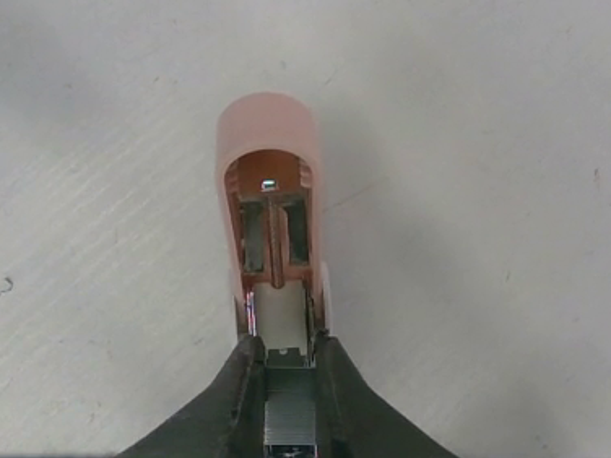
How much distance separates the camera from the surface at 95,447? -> 18.1 cm.
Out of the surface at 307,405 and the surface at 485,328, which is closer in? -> The surface at 307,405.
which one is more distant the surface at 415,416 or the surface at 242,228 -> The surface at 415,416.
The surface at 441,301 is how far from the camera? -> 19.0 cm.
